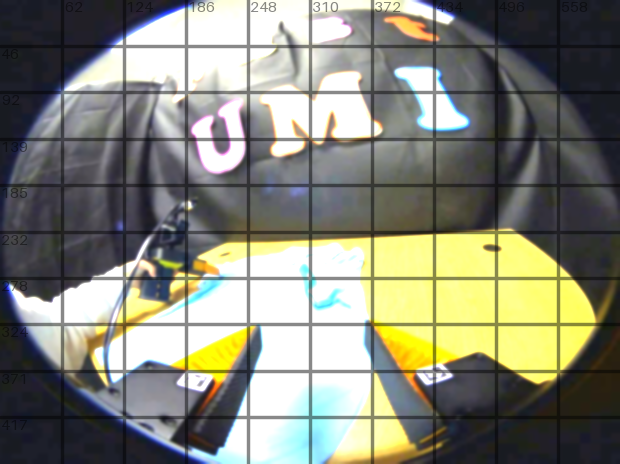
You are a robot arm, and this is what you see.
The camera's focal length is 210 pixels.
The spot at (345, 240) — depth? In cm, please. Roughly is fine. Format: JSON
{"result_cm": 65}
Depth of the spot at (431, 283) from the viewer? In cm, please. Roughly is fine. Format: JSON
{"result_cm": 31}
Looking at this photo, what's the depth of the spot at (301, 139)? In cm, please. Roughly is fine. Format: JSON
{"result_cm": 61}
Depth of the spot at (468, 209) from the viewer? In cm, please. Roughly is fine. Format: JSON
{"result_cm": 50}
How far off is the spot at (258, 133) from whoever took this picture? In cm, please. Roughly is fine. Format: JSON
{"result_cm": 64}
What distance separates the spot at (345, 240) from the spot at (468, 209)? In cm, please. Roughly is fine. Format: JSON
{"result_cm": 43}
